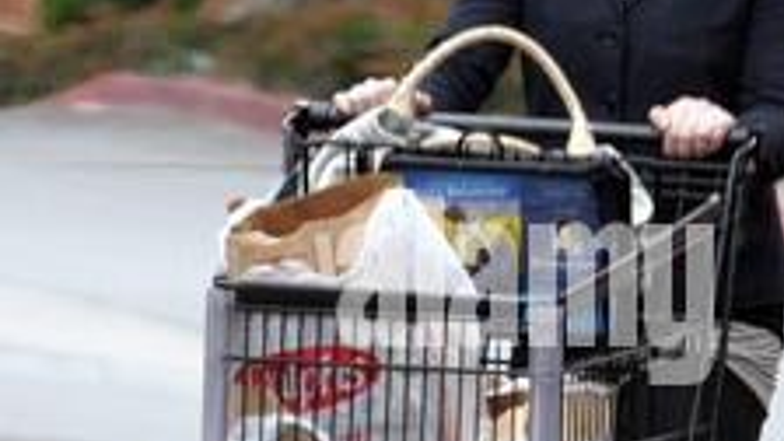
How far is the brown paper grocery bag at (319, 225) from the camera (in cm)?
1287.3
